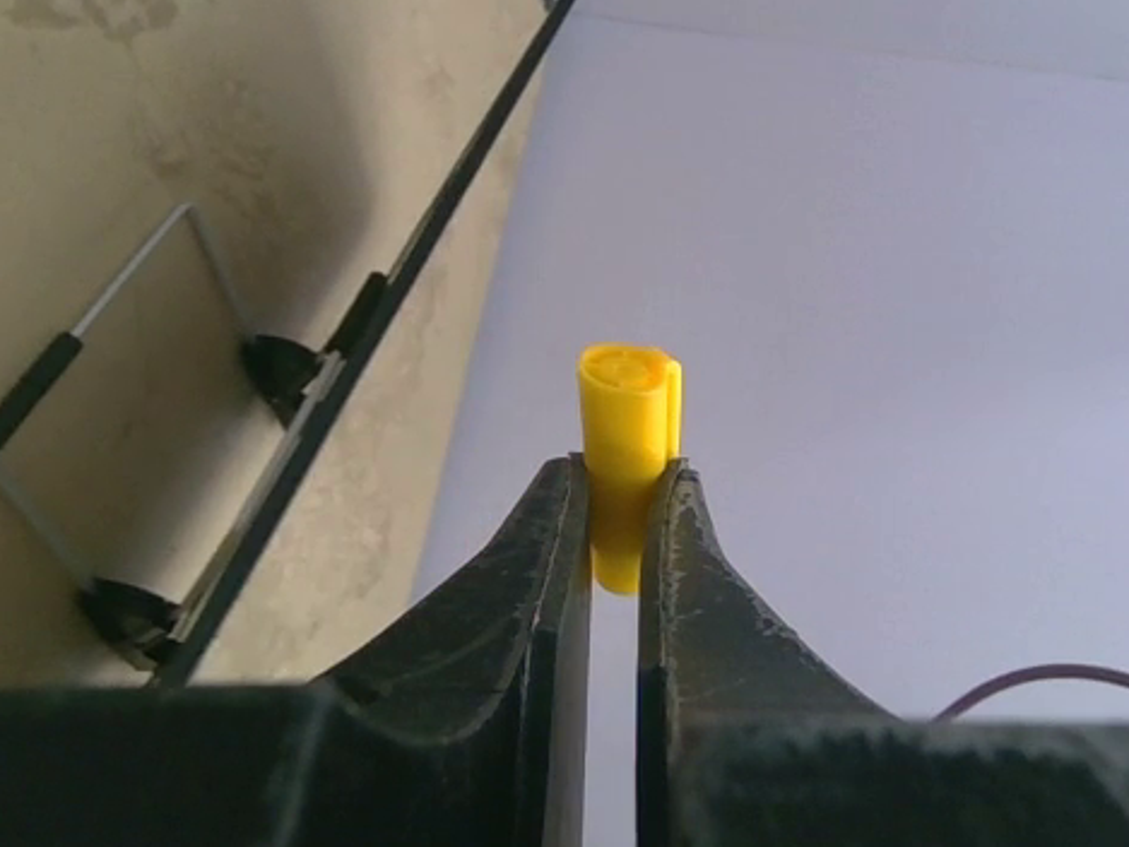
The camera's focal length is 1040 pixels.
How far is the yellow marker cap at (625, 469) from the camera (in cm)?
13.2
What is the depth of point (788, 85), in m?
0.989
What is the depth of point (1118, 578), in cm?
83.2
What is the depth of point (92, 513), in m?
0.456
